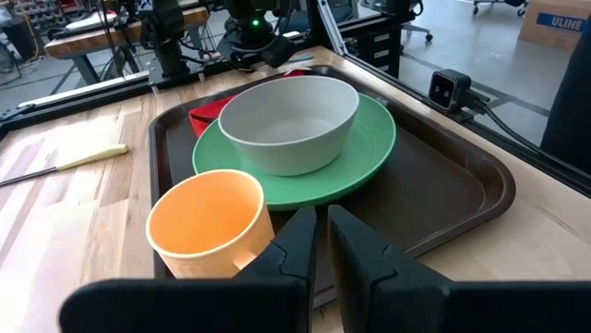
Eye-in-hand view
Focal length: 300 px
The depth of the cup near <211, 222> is 0.27 m.
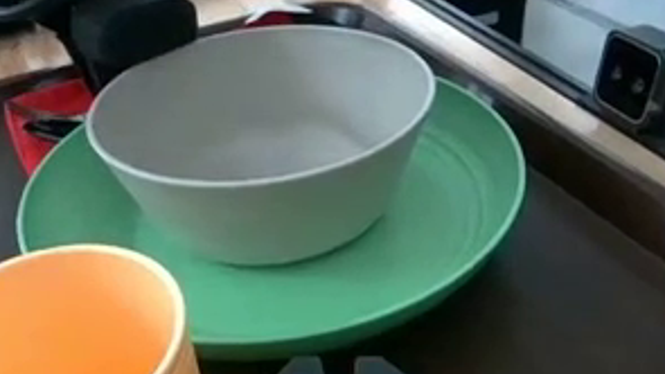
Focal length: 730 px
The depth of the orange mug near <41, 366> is 0.25 m.
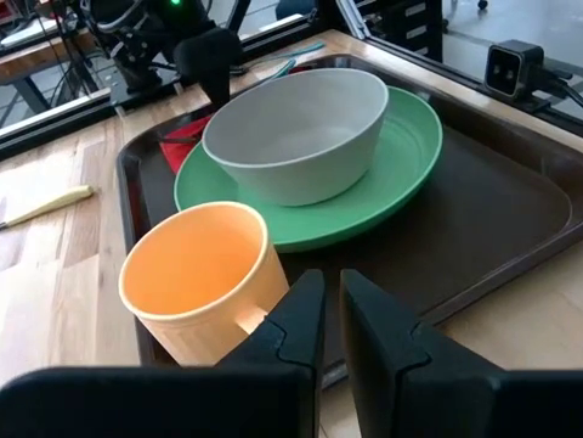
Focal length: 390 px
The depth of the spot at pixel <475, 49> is 2.39 m.
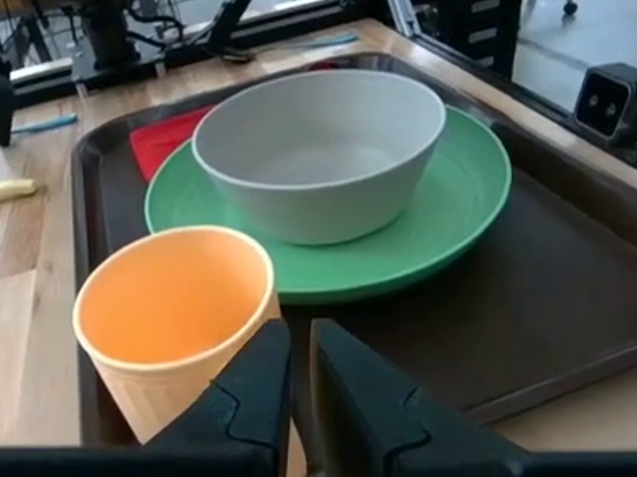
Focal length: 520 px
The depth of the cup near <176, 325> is 0.26 m.
